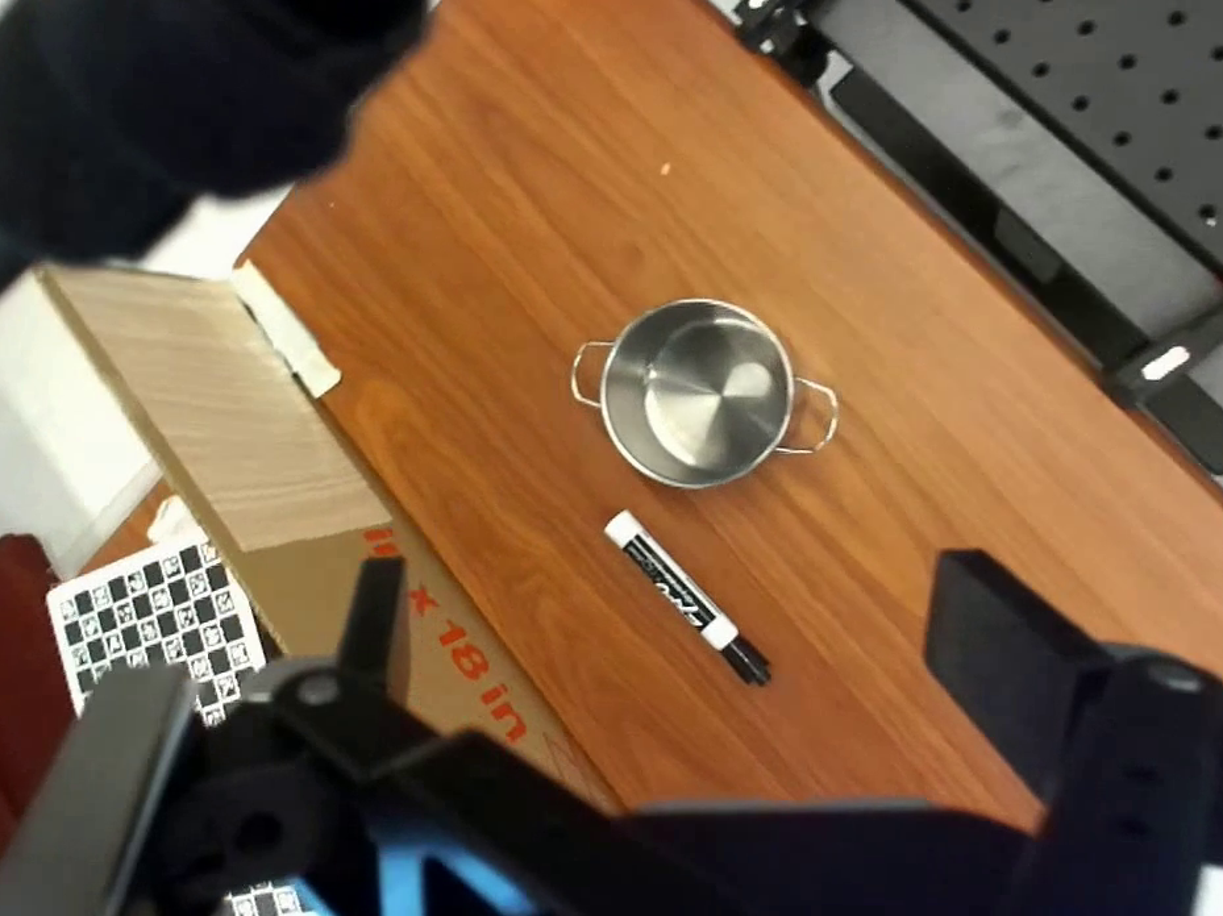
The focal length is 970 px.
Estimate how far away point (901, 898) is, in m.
0.081
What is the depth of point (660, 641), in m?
0.573
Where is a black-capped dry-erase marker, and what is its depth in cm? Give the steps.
Position in the image: (687, 596)
Endpoints: (612, 518), (767, 683)
Size in pixels = sqrt((767 - 612)^2 + (683 - 518)^2) = 226 px
Actual size ≈ 12.7 cm
Distance from the camera = focal length * actual size / size in pixels = 970 * 12.7 / 226 = 54.5 cm
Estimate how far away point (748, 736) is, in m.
0.552
